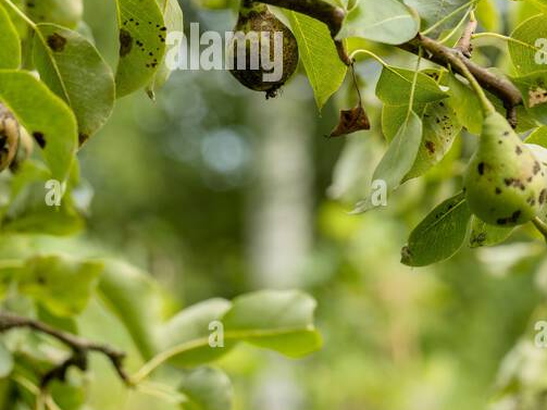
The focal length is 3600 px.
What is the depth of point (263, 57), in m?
1.553
